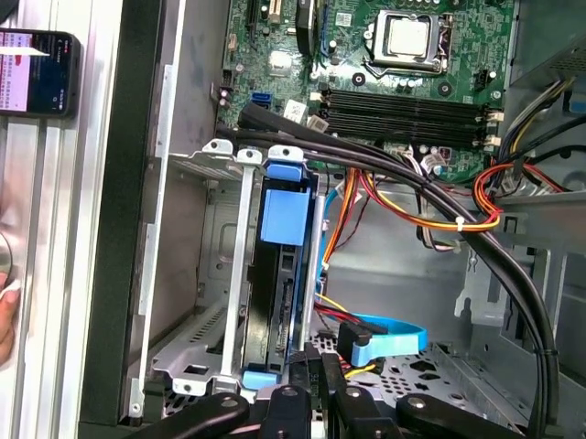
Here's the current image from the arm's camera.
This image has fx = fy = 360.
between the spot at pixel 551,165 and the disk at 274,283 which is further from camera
spot at pixel 551,165
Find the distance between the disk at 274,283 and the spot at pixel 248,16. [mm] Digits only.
247
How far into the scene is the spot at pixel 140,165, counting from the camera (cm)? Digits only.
16.5
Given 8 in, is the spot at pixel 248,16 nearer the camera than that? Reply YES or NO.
NO
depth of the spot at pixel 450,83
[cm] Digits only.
30.9
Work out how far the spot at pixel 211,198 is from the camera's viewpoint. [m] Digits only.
0.335
